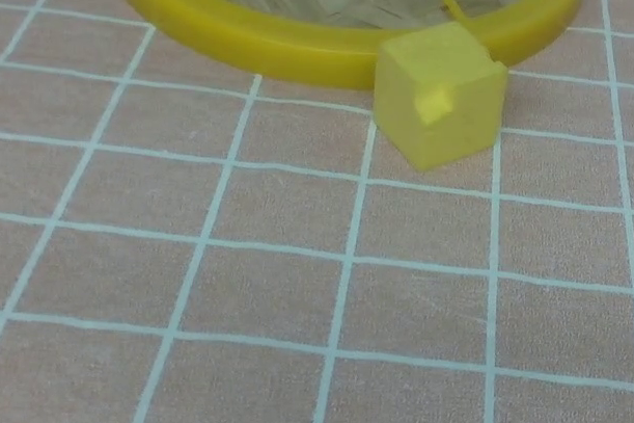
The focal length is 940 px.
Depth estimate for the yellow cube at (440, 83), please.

Maybe 34.7 centimeters.

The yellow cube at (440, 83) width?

Maybe 5.7 centimeters.

